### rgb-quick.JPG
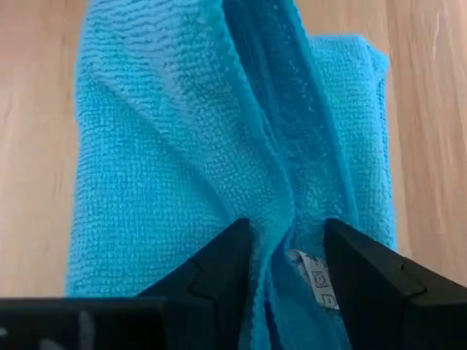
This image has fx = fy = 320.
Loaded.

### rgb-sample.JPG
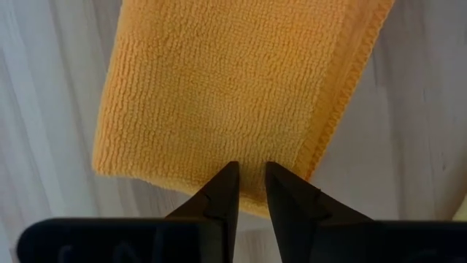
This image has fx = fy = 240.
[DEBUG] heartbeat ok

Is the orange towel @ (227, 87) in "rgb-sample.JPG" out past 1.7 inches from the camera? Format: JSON {"estimate": true}
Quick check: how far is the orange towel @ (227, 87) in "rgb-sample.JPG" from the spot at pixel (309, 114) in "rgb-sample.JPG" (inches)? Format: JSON {"estimate_in": 1.5}
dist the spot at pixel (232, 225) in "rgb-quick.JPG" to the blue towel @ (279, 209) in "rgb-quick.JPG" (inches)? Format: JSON {"estimate_in": 0.7}
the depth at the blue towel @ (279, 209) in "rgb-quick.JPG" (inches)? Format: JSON {"estimate_in": 4.2}
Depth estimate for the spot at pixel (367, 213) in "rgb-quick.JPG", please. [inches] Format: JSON {"estimate_in": 4.2}
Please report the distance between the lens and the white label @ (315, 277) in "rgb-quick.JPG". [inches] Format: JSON {"estimate_in": 4.1}
